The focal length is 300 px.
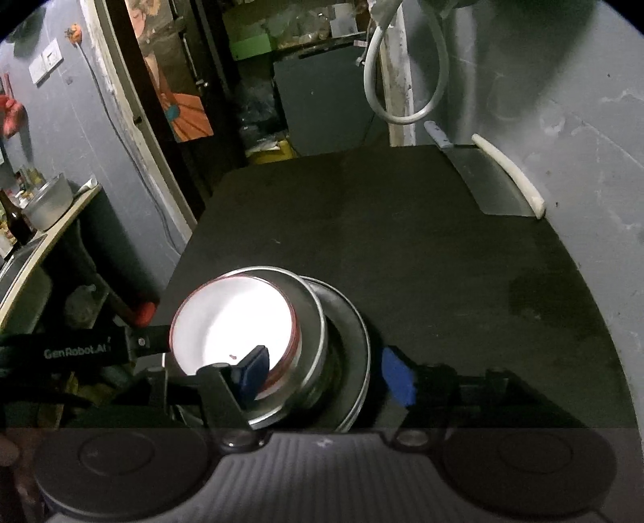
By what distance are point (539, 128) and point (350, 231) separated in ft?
0.955

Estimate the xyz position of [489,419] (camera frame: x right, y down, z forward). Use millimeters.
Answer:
(39, 33, 59)

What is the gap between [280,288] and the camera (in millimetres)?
211

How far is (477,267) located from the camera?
278mm

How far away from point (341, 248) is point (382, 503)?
302 mm

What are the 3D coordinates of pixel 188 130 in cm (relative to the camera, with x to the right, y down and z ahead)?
(-80.0, -86.9, 142.8)

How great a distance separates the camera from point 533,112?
0.277 metres

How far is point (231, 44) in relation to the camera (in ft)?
4.366

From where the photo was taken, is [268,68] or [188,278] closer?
[188,278]

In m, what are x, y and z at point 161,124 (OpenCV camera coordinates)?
(-0.531, -0.501, 0.753)

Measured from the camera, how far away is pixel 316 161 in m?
0.486

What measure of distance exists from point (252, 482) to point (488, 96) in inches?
22.63

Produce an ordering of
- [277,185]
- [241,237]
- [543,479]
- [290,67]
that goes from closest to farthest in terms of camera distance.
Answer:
1. [543,479]
2. [241,237]
3. [277,185]
4. [290,67]

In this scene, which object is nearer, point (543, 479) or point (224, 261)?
point (543, 479)

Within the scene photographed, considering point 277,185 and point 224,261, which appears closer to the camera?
point 224,261

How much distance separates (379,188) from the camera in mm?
398

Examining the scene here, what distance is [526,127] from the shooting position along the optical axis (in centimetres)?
30.6

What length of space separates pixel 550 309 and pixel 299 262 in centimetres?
26.8

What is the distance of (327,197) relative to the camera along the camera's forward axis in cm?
40.2

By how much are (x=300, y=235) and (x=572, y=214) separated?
0.332 metres

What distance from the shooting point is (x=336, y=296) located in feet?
0.778

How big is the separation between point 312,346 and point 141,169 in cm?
89.3

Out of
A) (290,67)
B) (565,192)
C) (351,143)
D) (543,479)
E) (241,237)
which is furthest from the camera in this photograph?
(351,143)
